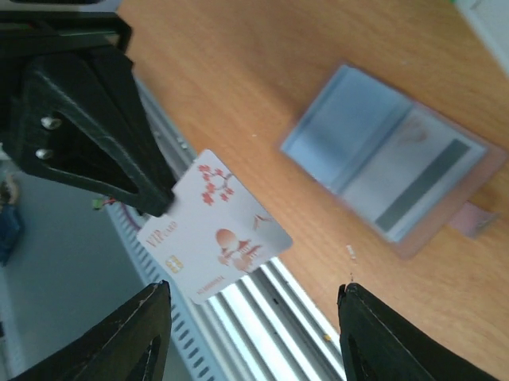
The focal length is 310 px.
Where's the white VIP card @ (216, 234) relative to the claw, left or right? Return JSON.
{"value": "left"}
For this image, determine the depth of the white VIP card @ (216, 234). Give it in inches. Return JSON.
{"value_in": 5.7}
